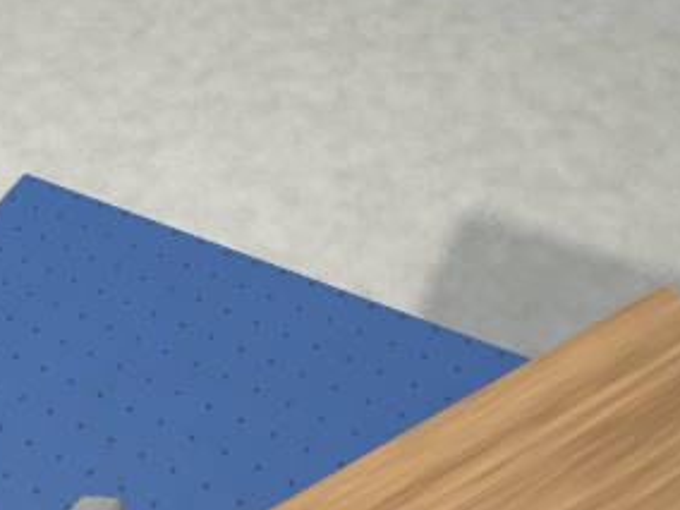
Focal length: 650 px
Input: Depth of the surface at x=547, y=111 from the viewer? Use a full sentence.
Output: The surface at x=547, y=111 sits 1.6 m from the camera.
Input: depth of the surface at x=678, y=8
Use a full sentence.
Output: The surface at x=678, y=8 has a depth from the camera of 1.9 m.
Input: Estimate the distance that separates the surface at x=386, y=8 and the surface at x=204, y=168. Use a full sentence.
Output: The surface at x=386, y=8 and the surface at x=204, y=168 sit about 0.7 m from each other.
